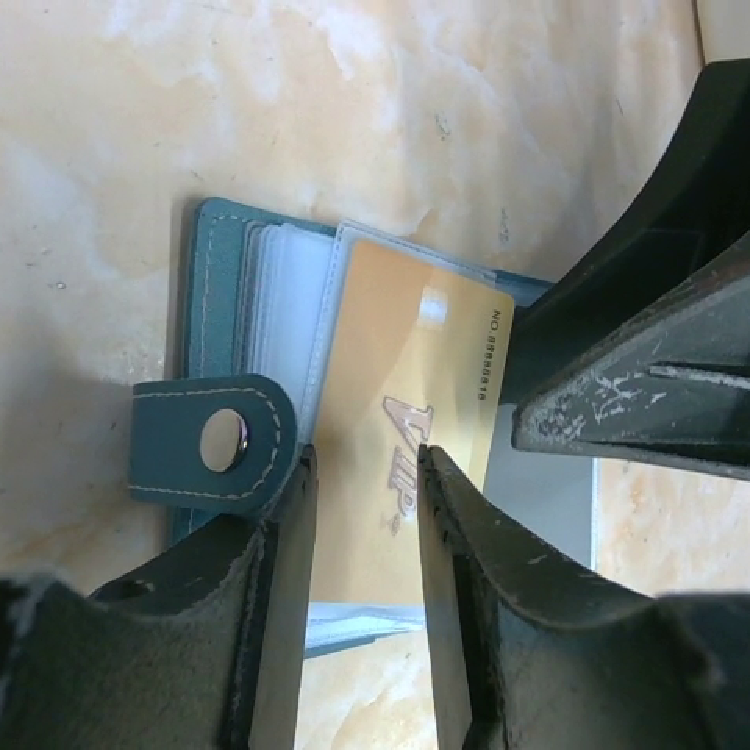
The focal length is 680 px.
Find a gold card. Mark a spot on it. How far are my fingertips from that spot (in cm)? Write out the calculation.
Where the fingertips would meet: at (362, 463), depth ≈ 14.9 cm
Gold card: at (417, 355), depth ≈ 16.8 cm
Ahead = object depth - fingertip depth = 16.8 - 14.9 = 1.9 cm
Right of the fingertips ≈ 1.4 cm
Down from the fingertips ≈ -2.4 cm
Straight-line distance = √(ahead² + right² + down²) = √(1.9² + 1.4² + (-2.4)²) = 3.4 cm
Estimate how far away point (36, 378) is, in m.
0.124
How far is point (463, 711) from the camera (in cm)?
7.8
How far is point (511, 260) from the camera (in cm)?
21.6
